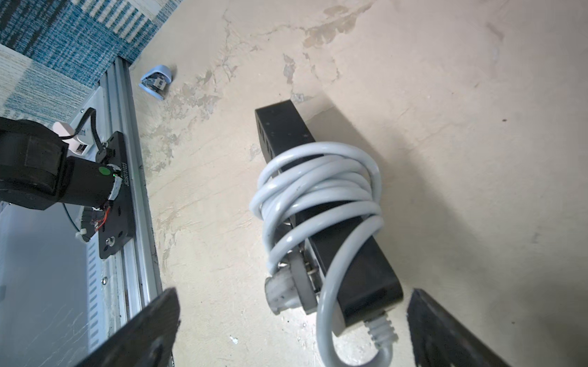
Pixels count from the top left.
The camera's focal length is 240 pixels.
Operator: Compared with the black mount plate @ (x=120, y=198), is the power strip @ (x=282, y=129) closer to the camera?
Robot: yes
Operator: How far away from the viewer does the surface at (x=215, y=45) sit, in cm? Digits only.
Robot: 34.0
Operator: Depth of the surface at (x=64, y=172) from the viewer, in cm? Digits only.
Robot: 31.3
